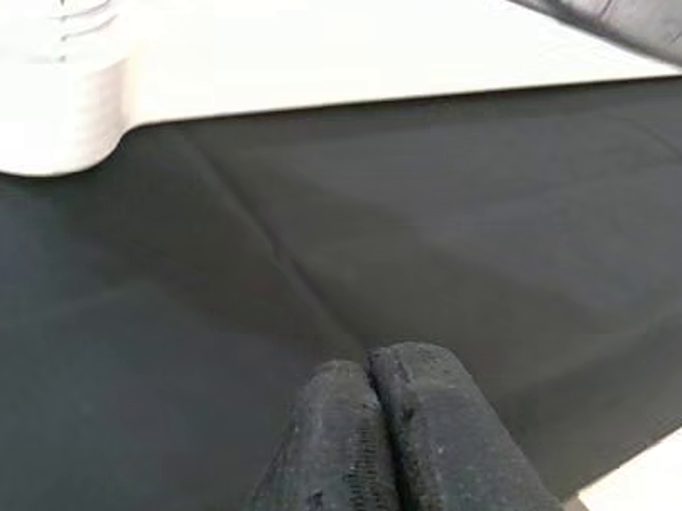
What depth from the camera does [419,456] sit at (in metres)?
0.06

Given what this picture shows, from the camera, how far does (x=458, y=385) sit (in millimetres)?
76

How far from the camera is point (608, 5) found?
13.2 centimetres

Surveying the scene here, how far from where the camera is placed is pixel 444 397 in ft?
0.24

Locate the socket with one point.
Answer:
(19, 69)

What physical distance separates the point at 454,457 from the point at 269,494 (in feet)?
0.06

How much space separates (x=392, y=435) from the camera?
7.0 centimetres

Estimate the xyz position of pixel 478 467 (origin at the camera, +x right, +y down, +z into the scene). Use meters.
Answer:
(0.013, 0.020, 0.062)

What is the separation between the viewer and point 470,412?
2.79 inches

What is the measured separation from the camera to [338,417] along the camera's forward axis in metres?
0.07

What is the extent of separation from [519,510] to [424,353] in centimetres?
2.8

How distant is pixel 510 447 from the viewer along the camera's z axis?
0.07 m

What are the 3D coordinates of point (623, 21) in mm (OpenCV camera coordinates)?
(53, -44, 134)
